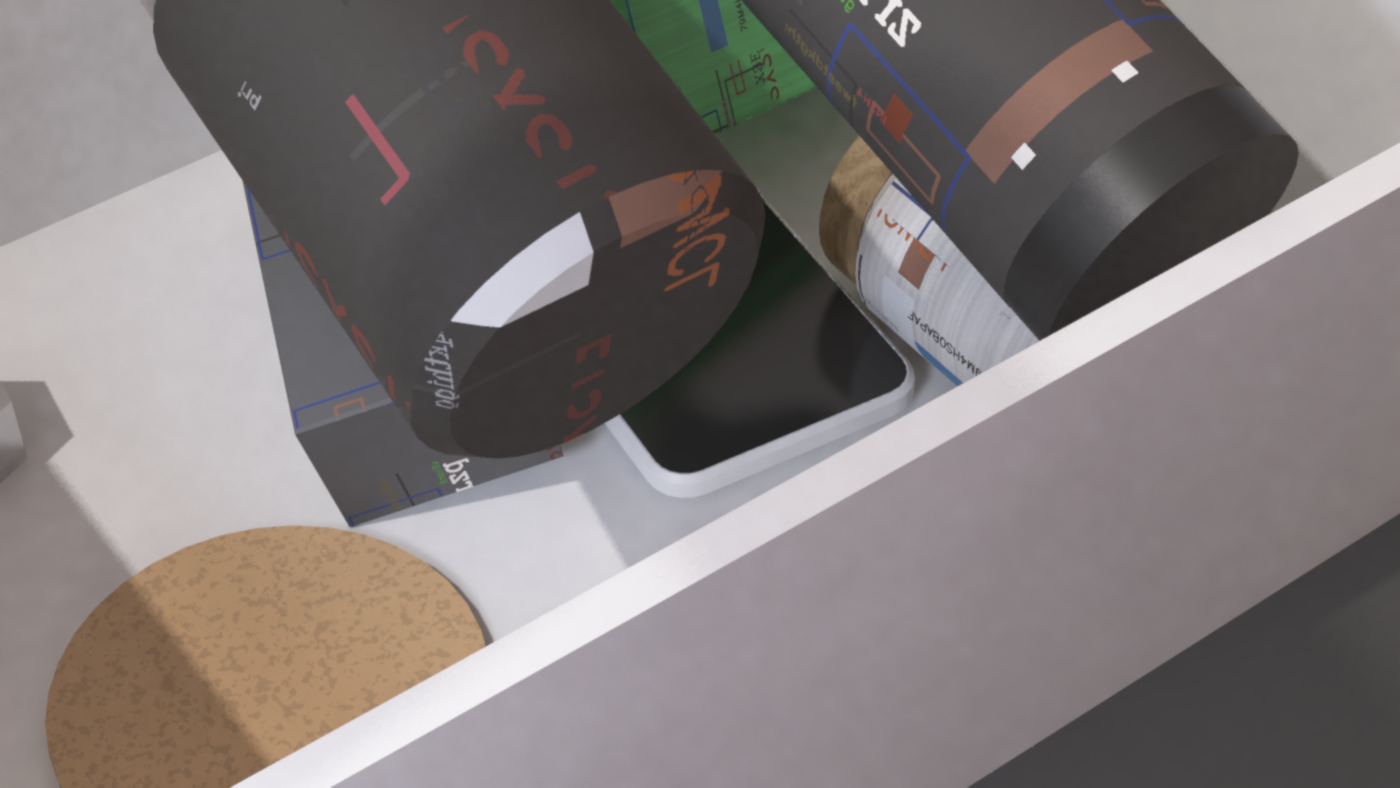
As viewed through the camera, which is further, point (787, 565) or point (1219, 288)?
point (1219, 288)

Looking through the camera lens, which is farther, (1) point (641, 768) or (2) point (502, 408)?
(2) point (502, 408)

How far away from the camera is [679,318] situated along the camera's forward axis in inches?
22.06

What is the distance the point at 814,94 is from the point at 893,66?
0.610 feet

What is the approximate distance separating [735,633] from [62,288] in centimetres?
28.3

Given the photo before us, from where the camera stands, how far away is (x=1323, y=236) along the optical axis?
528 mm

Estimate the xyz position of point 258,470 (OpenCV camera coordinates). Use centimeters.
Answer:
(-10.9, 1.9, 64.3)

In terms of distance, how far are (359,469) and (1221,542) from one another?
7.84 inches

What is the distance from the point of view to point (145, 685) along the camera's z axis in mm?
591

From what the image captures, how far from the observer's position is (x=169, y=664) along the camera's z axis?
0.596 m

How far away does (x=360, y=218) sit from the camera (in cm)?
52.8

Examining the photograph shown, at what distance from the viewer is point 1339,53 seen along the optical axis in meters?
0.655

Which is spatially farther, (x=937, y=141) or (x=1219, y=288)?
(x=937, y=141)

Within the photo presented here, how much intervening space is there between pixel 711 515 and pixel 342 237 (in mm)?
139

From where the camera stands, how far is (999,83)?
545 millimetres

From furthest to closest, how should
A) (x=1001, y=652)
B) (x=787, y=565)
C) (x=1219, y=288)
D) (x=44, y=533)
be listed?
(x=44, y=533) > (x=1001, y=652) > (x=1219, y=288) > (x=787, y=565)

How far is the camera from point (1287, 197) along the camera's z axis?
2.285ft

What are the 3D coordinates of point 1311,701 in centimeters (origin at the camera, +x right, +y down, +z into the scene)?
(13.9, 7.0, 59.2)

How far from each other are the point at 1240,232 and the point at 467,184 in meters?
0.156

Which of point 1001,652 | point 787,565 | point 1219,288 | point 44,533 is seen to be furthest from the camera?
point 44,533

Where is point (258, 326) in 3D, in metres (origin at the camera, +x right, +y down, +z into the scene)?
(-0.115, -0.018, 0.680)

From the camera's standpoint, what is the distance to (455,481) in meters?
0.625

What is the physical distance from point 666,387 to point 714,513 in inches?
1.49
